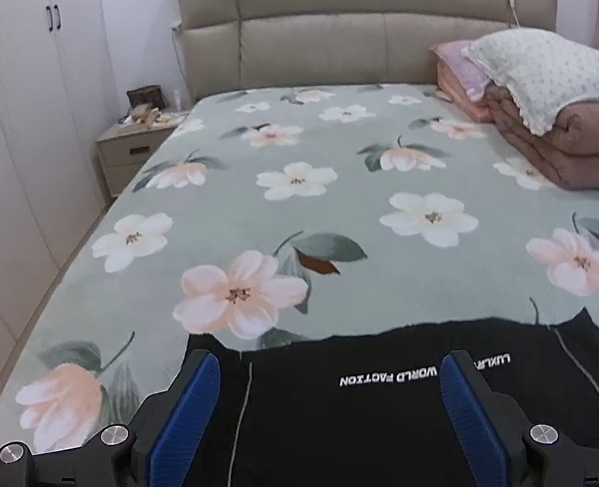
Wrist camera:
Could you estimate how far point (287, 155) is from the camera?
Roughly 106.5 centimetres.
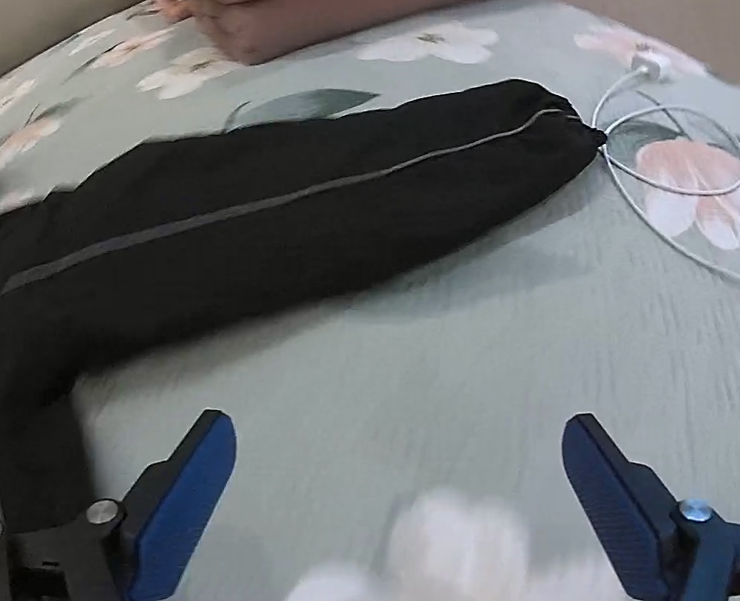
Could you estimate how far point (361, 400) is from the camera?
Roughly 23.5 centimetres.
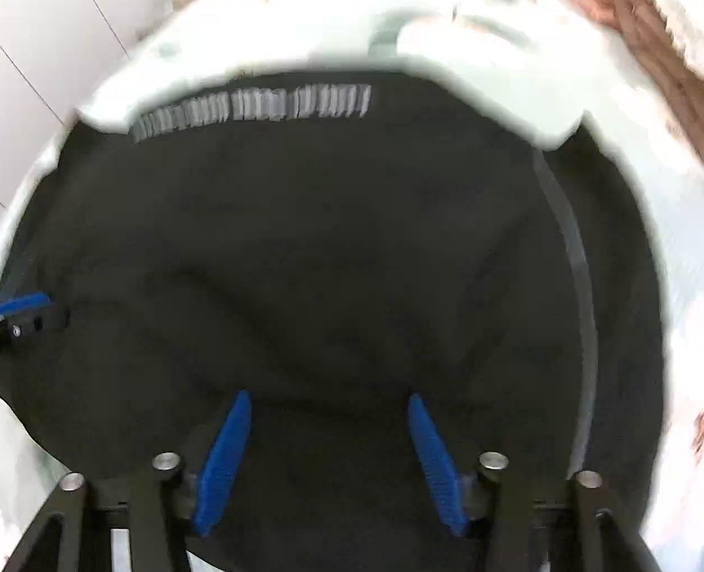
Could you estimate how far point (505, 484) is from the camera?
Roughly 6.2 centimetres.
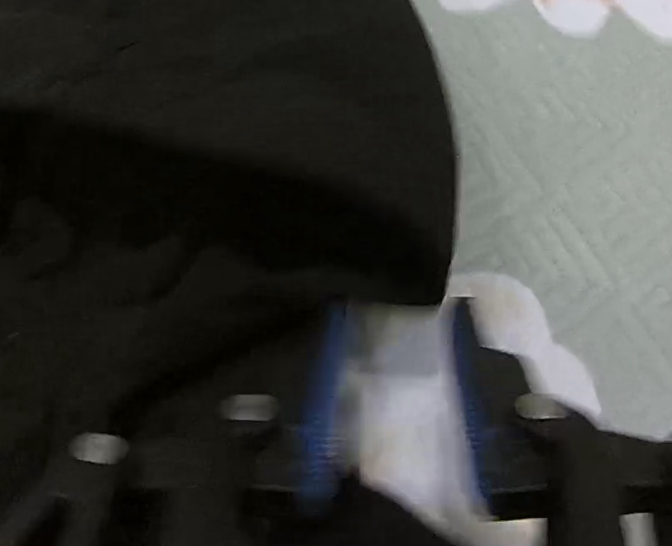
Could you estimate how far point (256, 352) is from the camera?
Roughly 14.7 centimetres.
